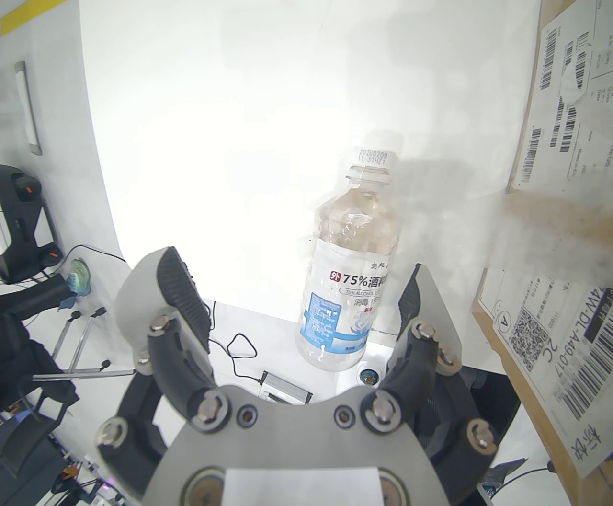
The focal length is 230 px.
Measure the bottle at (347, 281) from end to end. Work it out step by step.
Physical size ≈ 17.3 cm
Edge pixels: (332, 370), (370, 149)
Apparent size = √((370 - 332)² + (370 - 149)²) = 224 px
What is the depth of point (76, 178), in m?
1.162
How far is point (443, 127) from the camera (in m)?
0.161
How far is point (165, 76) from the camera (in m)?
0.208
